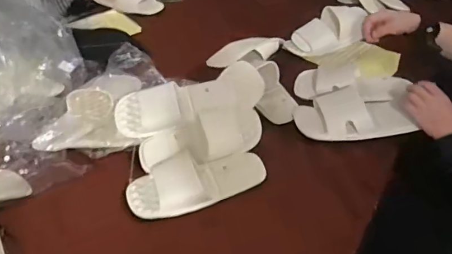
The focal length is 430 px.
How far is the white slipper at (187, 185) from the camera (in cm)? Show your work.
Opposite edges: (129, 209), (257, 155)
Actual size parallel to the image plane ≈ 23.9 cm
Apparent size = sqrt((257 - 129)^2 + (209 - 155)^2) = 139 px
Distance = focal length * actual size / apparent size = 430 * 23.9 / 139 = 73.9 cm
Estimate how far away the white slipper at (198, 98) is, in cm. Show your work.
Opposite edges: (114, 121), (263, 80)
Actual size parallel to the image plane ≈ 30.8 cm
Apparent size = sqrt((263 - 114)^2 + (121 - 80)^2) = 155 px
Distance = focal length * actual size / apparent size = 430 * 30.8 / 155 = 85.4 cm
